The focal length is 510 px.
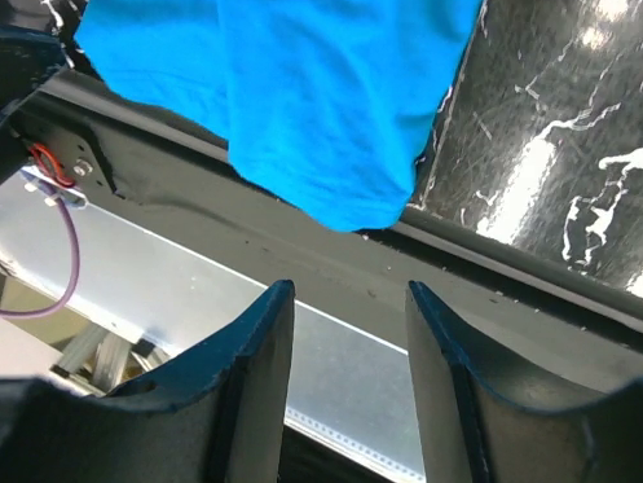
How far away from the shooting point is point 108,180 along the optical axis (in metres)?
0.41

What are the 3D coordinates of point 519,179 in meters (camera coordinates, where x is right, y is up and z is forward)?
(0.089, 0.028, 0.221)

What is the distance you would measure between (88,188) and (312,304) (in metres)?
0.22

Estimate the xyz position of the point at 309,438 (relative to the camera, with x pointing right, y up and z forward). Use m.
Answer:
(-0.019, -0.336, 0.879)

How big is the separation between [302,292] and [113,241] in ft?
0.79

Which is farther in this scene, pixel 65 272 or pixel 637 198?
pixel 65 272

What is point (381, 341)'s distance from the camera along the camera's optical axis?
0.41m

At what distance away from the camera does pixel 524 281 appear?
0.918 feet

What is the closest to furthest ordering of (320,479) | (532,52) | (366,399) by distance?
(532,52), (366,399), (320,479)

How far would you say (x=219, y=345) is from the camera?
9.8 cm

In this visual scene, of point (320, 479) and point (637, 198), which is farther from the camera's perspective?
point (320, 479)

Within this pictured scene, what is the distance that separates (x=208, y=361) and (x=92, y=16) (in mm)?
236

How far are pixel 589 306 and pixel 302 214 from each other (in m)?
0.18

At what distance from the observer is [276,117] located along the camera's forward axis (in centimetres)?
22.5

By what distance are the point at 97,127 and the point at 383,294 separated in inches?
9.26

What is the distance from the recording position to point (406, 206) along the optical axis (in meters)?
0.27

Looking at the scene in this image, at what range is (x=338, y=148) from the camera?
230mm

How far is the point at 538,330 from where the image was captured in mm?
296

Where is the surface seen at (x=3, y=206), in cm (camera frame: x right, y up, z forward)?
(-38.8, 4.3, 63.9)

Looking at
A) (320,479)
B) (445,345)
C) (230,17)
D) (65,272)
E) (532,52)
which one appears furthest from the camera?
(320,479)

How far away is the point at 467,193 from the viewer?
0.24m

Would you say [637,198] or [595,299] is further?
[595,299]

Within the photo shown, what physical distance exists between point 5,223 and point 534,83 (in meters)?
0.71
